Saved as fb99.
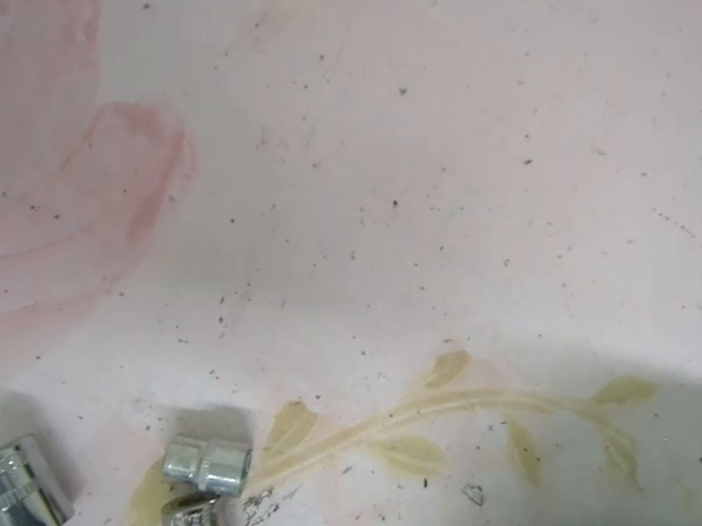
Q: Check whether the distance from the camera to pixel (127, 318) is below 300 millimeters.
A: yes
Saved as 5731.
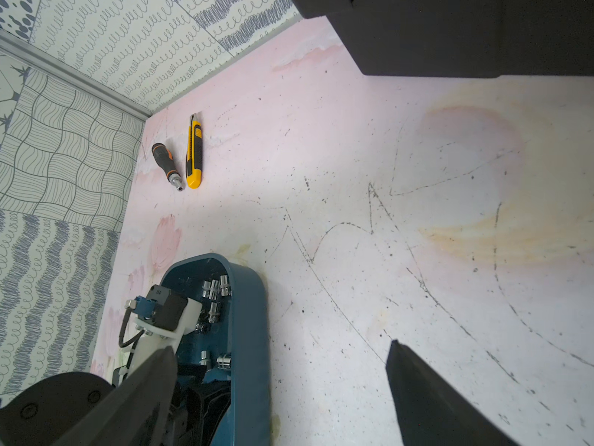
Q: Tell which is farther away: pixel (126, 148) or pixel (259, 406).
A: pixel (126, 148)
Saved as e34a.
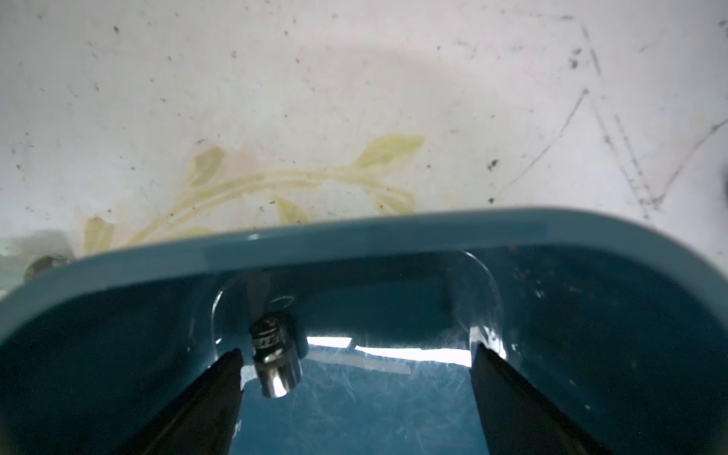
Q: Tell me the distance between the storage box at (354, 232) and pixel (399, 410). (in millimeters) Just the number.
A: 113
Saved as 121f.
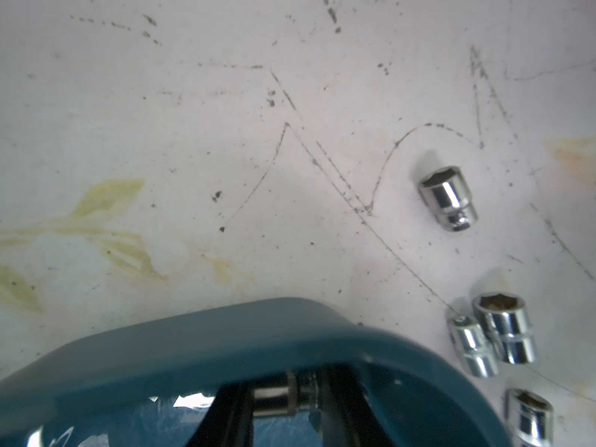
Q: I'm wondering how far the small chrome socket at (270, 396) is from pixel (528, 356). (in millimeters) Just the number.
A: 125
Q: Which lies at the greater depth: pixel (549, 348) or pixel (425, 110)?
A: pixel (549, 348)
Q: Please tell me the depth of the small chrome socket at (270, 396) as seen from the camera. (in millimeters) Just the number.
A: 85
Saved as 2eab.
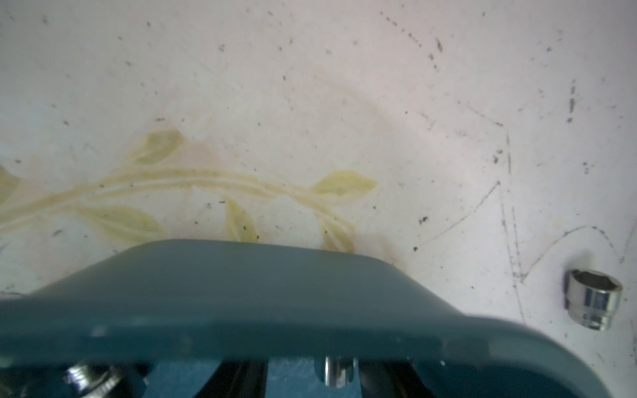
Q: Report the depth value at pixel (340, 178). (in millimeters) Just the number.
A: 99
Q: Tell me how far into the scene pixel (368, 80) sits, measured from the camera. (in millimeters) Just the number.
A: 96
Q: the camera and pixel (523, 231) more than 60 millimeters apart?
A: yes
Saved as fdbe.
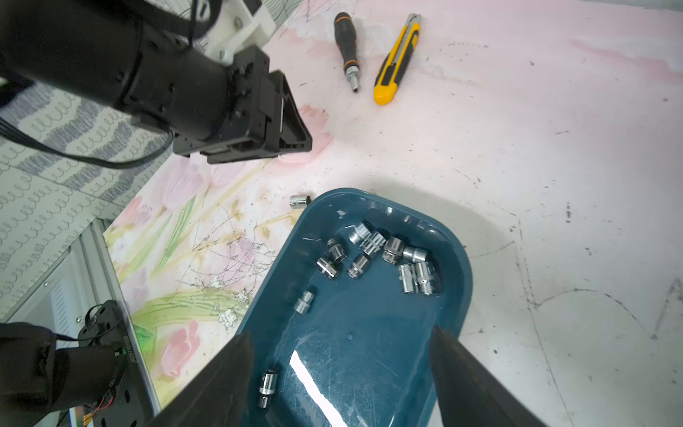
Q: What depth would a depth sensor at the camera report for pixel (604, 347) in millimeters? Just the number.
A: 188
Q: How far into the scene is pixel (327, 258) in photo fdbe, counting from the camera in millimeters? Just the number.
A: 278
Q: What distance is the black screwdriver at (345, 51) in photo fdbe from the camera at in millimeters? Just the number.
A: 384
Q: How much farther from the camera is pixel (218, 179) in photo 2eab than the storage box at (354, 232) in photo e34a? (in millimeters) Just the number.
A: 50
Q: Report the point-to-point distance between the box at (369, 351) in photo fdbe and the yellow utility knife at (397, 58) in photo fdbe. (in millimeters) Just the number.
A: 363
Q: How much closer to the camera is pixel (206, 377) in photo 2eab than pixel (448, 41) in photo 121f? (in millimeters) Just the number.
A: 34
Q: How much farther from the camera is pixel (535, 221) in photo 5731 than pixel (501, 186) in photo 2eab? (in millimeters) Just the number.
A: 76
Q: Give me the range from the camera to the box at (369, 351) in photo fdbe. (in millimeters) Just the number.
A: 241
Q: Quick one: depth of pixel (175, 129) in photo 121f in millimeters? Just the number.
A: 105
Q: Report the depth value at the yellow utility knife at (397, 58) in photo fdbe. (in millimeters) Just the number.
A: 353
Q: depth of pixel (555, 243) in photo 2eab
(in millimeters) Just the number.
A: 125
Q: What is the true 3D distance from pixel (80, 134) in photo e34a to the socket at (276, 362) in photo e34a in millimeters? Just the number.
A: 118
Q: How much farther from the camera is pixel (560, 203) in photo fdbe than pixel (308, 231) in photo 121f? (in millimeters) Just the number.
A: 114
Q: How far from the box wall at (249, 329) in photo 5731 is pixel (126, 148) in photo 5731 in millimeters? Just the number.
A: 699
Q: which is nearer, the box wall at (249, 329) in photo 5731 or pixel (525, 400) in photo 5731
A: pixel (525, 400) in photo 5731
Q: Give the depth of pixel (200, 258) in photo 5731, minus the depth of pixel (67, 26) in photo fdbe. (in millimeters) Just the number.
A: 187
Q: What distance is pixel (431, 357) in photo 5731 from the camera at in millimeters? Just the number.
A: 207
